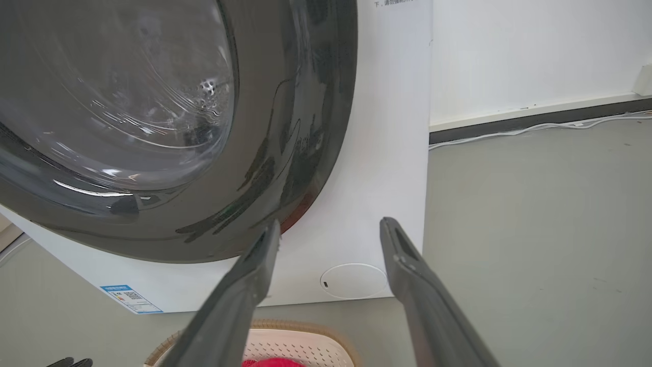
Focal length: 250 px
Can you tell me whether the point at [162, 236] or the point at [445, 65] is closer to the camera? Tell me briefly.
Should be the point at [162, 236].
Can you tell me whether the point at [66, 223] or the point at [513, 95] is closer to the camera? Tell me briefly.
Should be the point at [66, 223].
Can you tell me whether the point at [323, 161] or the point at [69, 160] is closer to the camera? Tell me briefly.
Should be the point at [323, 161].
